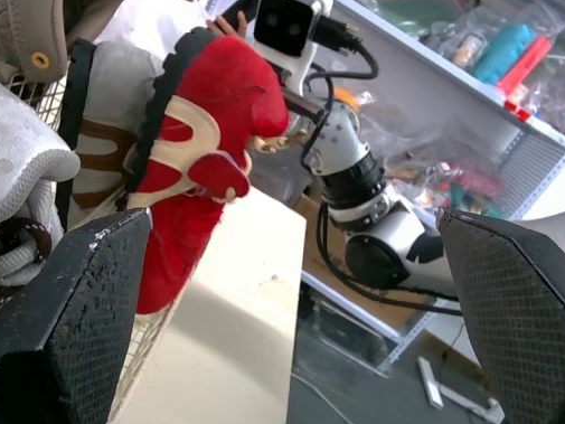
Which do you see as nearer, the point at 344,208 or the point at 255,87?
the point at 255,87

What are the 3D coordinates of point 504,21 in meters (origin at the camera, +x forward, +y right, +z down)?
(1.455, 0.726, -0.625)

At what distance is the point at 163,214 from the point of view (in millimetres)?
237

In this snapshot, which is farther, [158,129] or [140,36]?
[140,36]

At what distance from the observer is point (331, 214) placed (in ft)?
1.456

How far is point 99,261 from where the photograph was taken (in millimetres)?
71

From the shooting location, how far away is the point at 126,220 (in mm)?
87

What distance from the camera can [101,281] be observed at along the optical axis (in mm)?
72

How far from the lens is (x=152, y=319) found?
1.043 feet

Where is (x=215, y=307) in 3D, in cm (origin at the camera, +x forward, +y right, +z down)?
(47.0, -7.1, 10.0)

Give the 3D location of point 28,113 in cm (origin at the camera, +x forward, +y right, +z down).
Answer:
(12.4, -7.5, -2.9)

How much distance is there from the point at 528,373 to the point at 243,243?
1.827ft

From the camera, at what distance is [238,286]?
524 millimetres

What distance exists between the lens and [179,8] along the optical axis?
1122 mm

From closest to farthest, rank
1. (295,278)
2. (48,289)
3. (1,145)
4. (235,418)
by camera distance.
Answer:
(48,289)
(1,145)
(235,418)
(295,278)

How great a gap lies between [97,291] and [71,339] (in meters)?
0.010

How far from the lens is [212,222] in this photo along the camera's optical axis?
0.821 ft

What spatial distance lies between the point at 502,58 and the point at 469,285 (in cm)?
153.7

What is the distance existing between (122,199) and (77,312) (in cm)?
21.2

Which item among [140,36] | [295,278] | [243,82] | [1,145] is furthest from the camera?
[140,36]

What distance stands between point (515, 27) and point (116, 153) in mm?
1531
